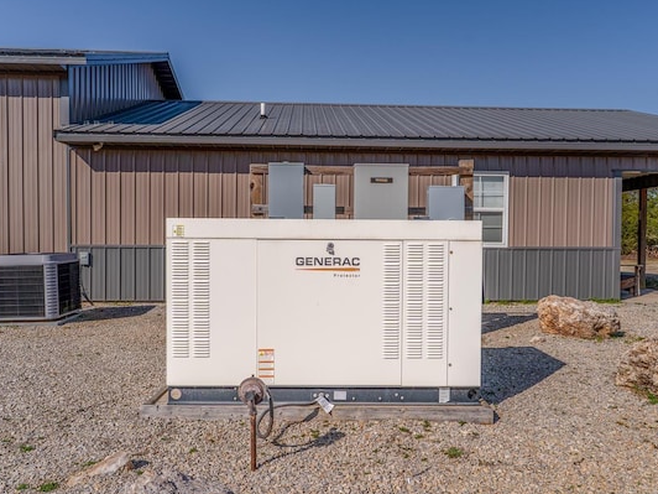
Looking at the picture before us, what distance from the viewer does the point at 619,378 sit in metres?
4.22

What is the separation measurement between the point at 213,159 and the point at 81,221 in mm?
2481

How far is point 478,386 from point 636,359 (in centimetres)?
170

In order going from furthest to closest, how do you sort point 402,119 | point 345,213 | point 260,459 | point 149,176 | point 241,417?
1. point 402,119
2. point 149,176
3. point 345,213
4. point 241,417
5. point 260,459

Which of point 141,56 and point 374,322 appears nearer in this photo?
point 374,322

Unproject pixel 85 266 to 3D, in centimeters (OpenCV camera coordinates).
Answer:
(-416, 34, 823)

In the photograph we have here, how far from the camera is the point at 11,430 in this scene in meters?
3.33

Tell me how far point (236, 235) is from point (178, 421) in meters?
1.40

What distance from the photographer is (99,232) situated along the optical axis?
325 inches

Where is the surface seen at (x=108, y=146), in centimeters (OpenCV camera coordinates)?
(-376, -171, 819)

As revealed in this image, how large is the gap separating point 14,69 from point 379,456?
861cm

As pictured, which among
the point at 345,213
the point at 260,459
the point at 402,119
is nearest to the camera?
the point at 260,459

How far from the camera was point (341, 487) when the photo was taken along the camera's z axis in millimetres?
2580

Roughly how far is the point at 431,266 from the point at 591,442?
1.57m

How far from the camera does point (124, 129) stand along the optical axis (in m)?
8.16

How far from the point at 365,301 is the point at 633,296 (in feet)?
28.0

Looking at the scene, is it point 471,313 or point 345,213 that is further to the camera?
point 345,213

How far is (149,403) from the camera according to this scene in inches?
142

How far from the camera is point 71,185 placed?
8176mm

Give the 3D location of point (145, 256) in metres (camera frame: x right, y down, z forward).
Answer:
(-3.18, 0.17, 8.30)

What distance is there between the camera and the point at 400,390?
11.3 feet

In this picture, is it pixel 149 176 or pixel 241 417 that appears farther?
pixel 149 176

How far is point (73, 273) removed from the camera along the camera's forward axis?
7048 mm
